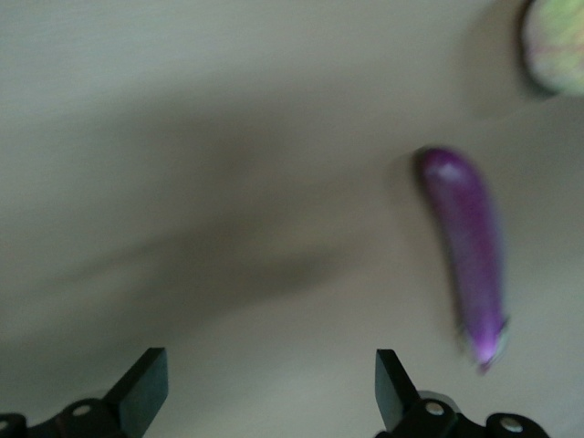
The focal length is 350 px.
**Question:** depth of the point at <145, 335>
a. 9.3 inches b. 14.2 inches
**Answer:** a. 9.3 inches

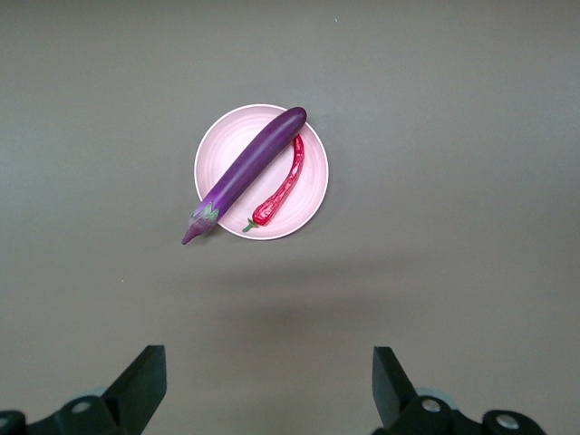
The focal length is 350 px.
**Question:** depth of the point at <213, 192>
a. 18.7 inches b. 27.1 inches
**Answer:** a. 18.7 inches

